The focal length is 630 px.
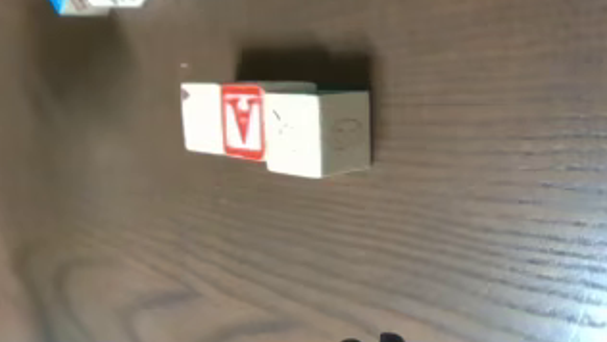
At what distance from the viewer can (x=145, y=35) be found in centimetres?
36.4

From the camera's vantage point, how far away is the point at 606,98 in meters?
0.174

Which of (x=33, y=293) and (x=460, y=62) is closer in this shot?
(x=460, y=62)

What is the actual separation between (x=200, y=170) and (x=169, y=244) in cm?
6.2

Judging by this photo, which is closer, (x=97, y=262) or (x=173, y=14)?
(x=173, y=14)

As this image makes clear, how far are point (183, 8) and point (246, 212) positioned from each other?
4.39 inches

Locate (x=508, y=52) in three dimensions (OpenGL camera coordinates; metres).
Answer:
(0.066, 0.038, -0.196)

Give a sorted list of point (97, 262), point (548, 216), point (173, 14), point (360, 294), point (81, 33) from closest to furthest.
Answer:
point (548, 216) → point (360, 294) → point (173, 14) → point (81, 33) → point (97, 262)

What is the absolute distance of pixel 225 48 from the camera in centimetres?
30.8

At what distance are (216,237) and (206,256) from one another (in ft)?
0.053

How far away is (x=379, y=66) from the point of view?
0.236 meters

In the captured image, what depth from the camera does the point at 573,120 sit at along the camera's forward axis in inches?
7.17

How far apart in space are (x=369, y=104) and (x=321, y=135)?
28mm

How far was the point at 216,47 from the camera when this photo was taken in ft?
1.032

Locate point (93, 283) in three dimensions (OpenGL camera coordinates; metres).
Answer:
(-0.151, -0.081, -0.469)

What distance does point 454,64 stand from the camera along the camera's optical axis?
211 millimetres

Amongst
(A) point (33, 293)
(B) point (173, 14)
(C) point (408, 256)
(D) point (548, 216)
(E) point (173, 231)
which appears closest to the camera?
(D) point (548, 216)

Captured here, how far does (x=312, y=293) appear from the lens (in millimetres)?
287

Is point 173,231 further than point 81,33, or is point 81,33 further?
point 81,33

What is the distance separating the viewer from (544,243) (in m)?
0.195

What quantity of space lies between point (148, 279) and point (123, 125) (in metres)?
0.098

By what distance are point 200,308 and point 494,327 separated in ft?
0.639

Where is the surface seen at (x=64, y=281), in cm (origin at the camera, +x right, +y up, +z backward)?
(-18.6, -8.7, -50.9)
